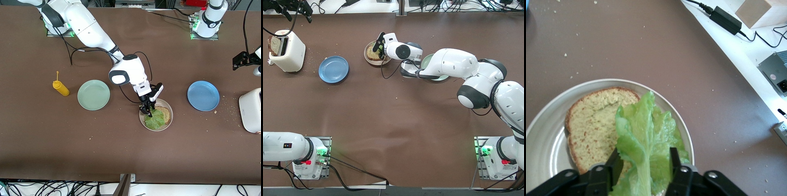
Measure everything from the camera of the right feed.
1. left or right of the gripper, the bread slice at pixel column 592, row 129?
left
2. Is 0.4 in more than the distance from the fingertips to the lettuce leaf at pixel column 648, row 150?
No.
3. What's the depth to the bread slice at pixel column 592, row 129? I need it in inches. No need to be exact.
7
